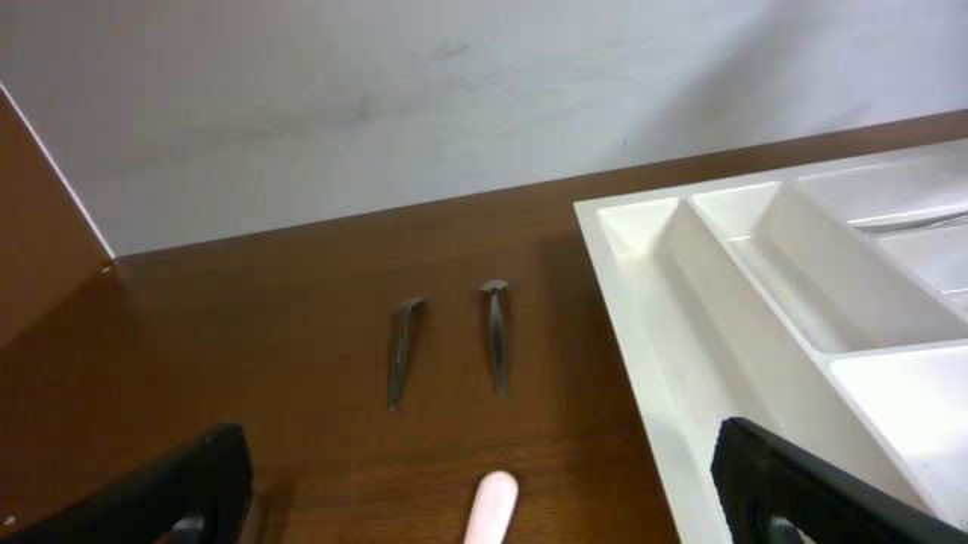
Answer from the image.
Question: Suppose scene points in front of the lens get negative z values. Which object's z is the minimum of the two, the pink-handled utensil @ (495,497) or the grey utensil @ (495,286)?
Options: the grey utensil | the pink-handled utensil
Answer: the grey utensil

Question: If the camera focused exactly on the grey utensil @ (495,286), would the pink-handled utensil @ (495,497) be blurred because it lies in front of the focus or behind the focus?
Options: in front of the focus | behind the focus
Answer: in front of the focus

